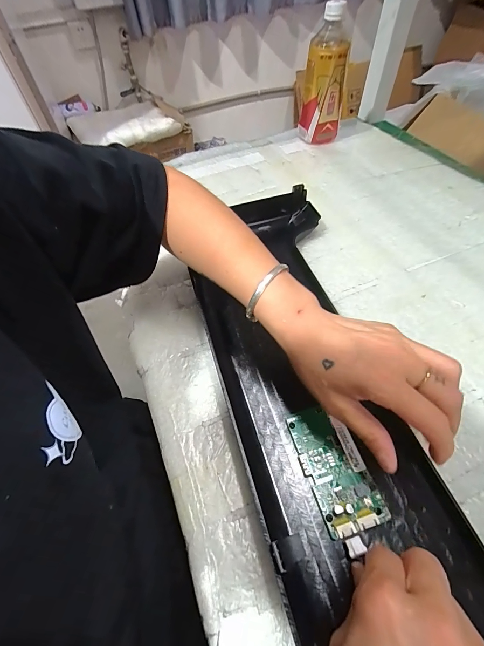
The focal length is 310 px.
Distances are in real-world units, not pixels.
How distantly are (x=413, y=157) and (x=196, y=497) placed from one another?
634mm

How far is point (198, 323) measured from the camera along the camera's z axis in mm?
345

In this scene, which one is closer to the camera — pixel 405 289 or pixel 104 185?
pixel 104 185

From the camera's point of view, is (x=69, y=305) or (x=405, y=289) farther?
(x=405, y=289)

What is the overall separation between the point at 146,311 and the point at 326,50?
49.4 cm

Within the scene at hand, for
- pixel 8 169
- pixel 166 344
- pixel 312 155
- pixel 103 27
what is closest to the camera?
pixel 8 169

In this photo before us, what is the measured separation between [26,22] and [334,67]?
148.6 cm

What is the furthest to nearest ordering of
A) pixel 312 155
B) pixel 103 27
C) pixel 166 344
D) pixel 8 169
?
pixel 103 27
pixel 312 155
pixel 166 344
pixel 8 169

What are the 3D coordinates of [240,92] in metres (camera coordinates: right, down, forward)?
(-0.009, -1.248, 1.672)

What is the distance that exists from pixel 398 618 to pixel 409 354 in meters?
0.14

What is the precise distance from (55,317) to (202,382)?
140 millimetres

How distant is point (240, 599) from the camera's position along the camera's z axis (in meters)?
0.21

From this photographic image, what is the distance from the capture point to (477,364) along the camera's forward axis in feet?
0.99

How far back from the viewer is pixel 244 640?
7.77 inches

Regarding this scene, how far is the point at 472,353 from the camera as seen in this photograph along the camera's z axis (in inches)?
12.19

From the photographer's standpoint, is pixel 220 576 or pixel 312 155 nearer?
pixel 220 576

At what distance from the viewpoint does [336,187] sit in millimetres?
502

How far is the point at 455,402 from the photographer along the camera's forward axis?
0.662 feet

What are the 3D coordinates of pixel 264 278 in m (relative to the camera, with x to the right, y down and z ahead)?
(0.018, -0.036, 0.254)

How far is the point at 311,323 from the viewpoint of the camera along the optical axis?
9.31 inches

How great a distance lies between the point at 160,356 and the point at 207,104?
5.860 feet

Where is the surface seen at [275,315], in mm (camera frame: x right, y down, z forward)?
(27, -6, 244)

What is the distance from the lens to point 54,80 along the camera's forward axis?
1.36 meters
